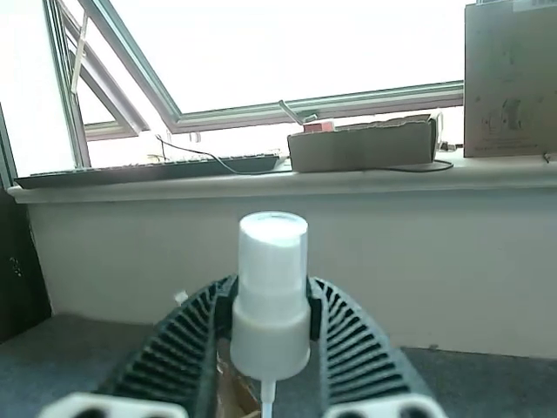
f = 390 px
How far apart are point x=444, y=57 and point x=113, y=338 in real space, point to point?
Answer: It comes to 79.5 centimetres.
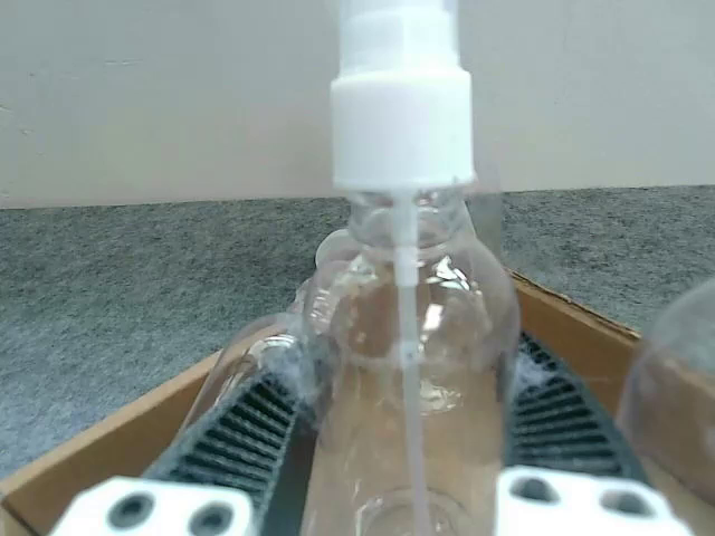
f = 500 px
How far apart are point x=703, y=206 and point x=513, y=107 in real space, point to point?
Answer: It comes to 10.5 centimetres.
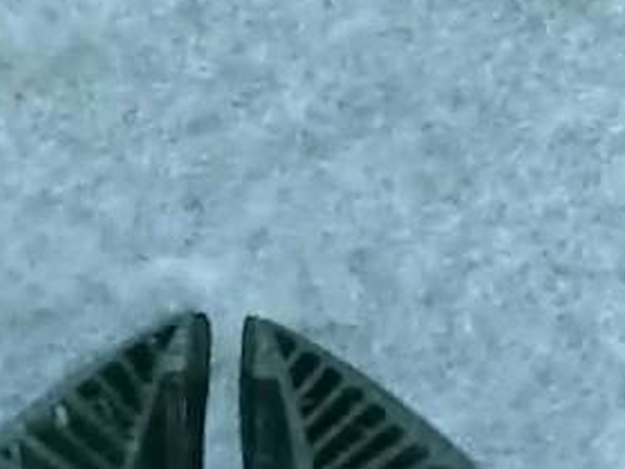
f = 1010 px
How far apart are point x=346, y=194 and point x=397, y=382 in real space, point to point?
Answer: It comes to 2.8 centimetres.
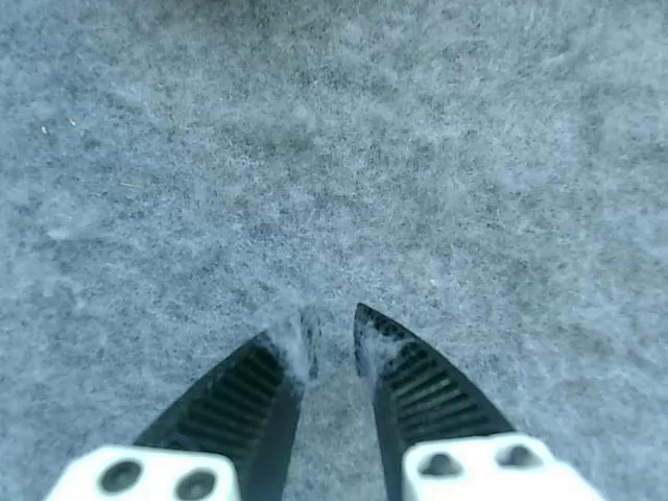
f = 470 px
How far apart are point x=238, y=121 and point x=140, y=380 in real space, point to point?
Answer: It comes to 7.8 centimetres.
